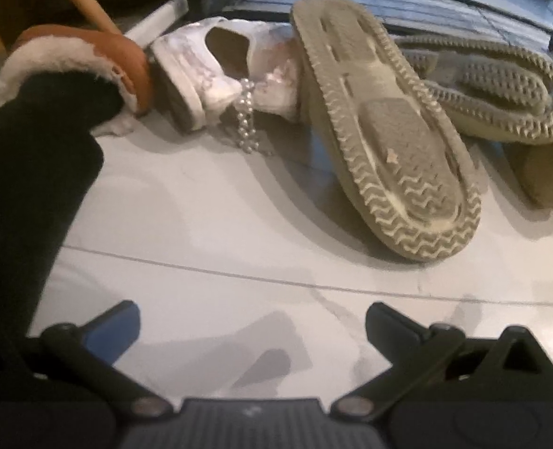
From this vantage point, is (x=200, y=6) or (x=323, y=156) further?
(x=200, y=6)

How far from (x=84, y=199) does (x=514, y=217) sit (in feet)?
1.254

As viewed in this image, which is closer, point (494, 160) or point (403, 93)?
point (403, 93)

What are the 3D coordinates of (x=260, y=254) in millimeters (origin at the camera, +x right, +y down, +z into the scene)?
(-11, 21, 240)

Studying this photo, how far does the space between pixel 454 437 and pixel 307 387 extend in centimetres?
14.9

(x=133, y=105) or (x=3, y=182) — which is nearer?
(x=3, y=182)

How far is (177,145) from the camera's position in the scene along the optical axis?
0.314 m

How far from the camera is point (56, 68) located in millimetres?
266

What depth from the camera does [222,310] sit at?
0.214m

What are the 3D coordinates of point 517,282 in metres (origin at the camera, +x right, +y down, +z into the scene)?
(0.187, 0.044, 0.219)

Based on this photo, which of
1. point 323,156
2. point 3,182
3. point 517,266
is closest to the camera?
point 3,182

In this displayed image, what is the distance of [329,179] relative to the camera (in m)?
0.284

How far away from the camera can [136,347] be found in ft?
0.643

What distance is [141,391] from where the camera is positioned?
6.3cm

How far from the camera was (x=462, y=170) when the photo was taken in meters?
0.227

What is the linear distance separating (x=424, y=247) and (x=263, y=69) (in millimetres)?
199

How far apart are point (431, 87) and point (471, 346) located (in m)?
0.300

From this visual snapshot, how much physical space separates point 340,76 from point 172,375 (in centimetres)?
23.7

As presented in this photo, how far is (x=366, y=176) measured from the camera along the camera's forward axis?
0.216 meters

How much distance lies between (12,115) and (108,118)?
120 mm

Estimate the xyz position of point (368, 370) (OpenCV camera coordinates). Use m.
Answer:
(0.056, 0.086, 0.188)

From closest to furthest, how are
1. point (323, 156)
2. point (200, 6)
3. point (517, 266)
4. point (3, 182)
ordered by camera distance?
point (3, 182) → point (517, 266) → point (323, 156) → point (200, 6)

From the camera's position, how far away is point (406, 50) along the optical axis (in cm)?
35.4
